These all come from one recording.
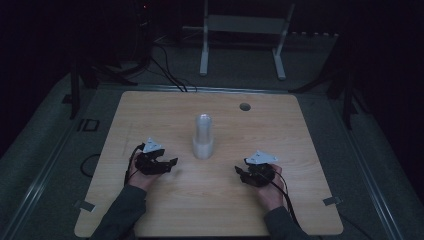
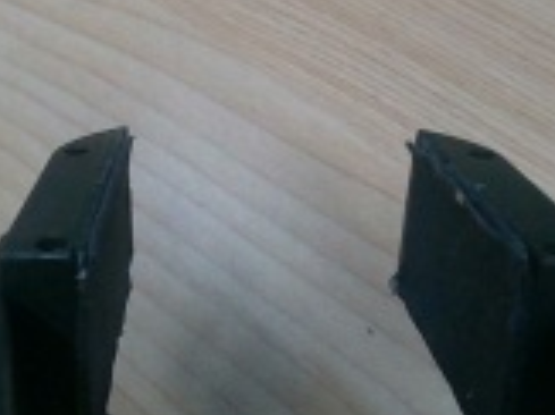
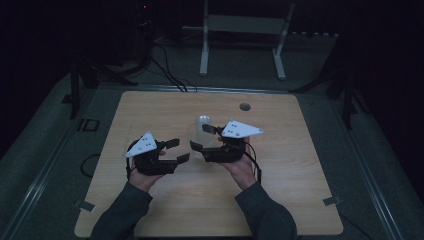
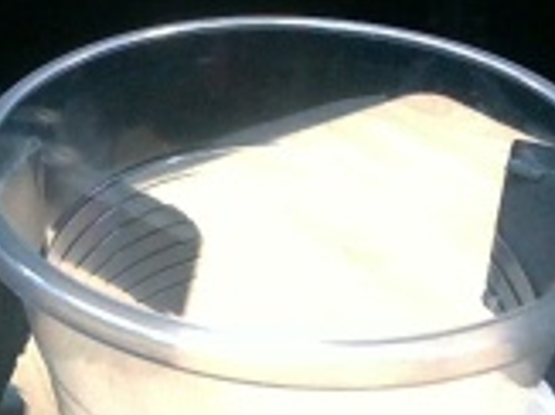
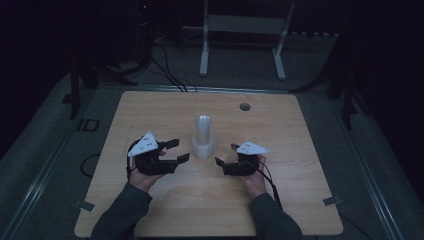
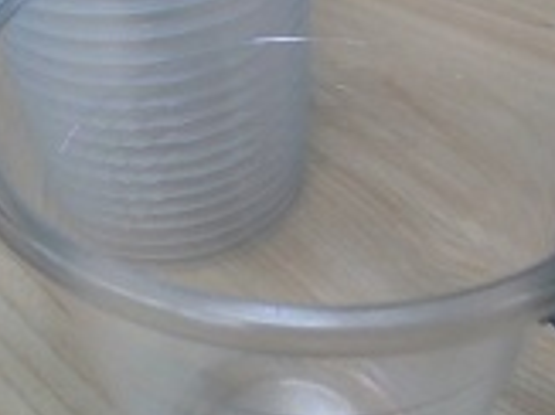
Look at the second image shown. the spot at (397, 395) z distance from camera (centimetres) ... 13.1
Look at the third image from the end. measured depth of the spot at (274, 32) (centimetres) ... 14.6
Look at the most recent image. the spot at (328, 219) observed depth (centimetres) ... 18.4
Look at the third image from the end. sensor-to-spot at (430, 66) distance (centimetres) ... 13.6
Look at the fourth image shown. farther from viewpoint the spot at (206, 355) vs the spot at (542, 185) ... spot at (542, 185)
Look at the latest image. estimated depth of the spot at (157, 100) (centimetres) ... 13.6
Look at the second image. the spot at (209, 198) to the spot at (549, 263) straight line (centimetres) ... 8.1
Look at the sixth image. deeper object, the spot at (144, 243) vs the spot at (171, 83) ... spot at (144, 243)
